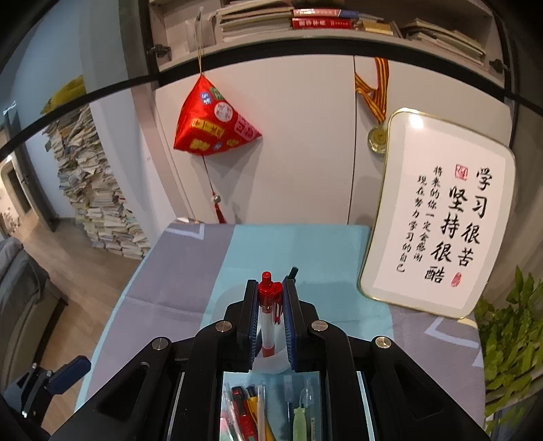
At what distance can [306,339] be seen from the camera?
7.3 cm

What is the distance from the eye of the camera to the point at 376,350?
62 mm

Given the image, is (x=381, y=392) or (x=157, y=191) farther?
(x=157, y=191)

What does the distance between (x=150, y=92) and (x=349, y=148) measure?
56.0cm

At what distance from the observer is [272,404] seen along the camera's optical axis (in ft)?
0.56

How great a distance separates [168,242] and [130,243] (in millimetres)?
861

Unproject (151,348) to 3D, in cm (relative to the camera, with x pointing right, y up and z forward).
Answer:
(-4.6, -4.5, 6.2)

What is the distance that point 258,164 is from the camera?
0.53 metres

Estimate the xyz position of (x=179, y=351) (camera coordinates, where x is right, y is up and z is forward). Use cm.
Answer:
(-3.7, -4.8, 6.9)

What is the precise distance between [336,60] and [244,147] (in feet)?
1.04

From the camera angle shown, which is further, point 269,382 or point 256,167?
point 256,167

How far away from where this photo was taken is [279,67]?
0.35m

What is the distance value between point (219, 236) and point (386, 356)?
35.6cm

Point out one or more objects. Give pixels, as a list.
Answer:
- green plant [509,339]

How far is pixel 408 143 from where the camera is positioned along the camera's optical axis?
181 millimetres

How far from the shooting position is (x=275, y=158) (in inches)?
20.23

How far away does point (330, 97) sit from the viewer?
0.38 meters

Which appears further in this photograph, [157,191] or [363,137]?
[157,191]
